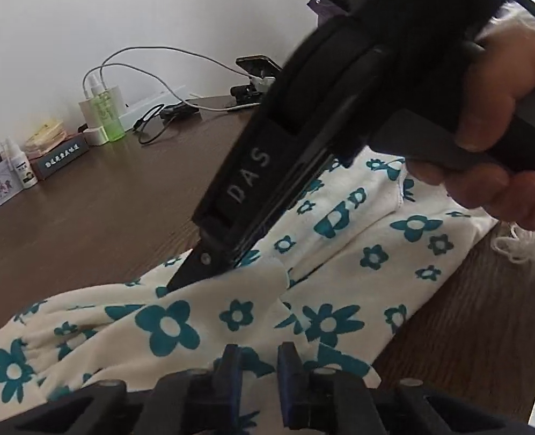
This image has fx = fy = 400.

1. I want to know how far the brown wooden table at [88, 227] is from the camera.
Depth: 368 millimetres.
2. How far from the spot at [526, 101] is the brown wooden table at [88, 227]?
approx 371 millimetres
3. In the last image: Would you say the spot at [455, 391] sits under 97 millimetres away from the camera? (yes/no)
No
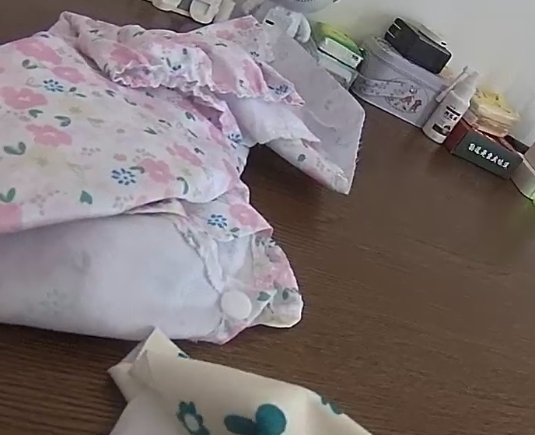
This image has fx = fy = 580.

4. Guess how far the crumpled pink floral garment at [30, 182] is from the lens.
Around 189 millimetres.
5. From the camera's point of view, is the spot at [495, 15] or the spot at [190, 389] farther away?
The spot at [495, 15], I'd say.
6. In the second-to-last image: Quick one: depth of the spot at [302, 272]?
The spot at [302, 272] sits about 205 millimetres away.
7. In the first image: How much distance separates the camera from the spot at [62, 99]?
About 700 millimetres from the camera.
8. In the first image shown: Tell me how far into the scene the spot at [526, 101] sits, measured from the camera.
Somewhere near 122 millimetres.
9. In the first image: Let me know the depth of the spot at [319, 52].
About 105 millimetres from the camera.
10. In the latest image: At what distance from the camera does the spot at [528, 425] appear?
About 299 millimetres from the camera.
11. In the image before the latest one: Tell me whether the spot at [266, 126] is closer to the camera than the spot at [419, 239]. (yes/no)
Yes
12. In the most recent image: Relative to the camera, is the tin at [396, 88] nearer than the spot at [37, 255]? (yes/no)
No
